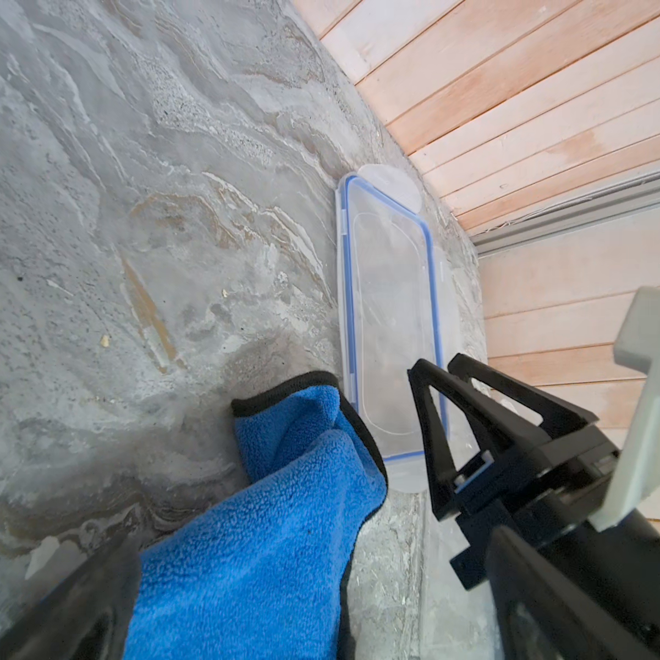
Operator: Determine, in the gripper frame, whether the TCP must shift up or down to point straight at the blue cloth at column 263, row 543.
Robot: down
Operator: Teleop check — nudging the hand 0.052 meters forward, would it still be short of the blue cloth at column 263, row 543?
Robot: no
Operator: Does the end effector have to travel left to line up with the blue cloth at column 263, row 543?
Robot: yes
